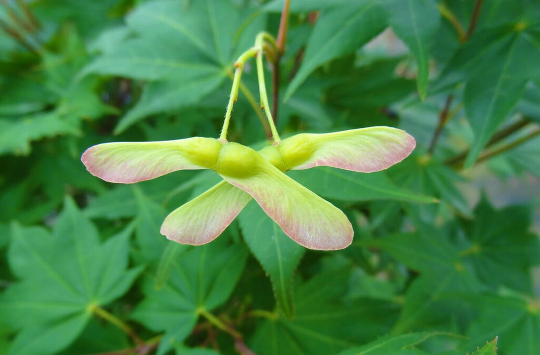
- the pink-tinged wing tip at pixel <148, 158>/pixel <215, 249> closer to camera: the pink-tinged wing tip at pixel <148, 158>
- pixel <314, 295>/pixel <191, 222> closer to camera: pixel <191, 222>
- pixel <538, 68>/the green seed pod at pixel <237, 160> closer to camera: the green seed pod at pixel <237, 160>
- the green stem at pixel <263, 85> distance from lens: 0.081 m
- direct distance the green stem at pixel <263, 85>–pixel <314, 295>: 0.053 m
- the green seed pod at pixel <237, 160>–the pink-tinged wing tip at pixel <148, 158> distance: 0.011 m
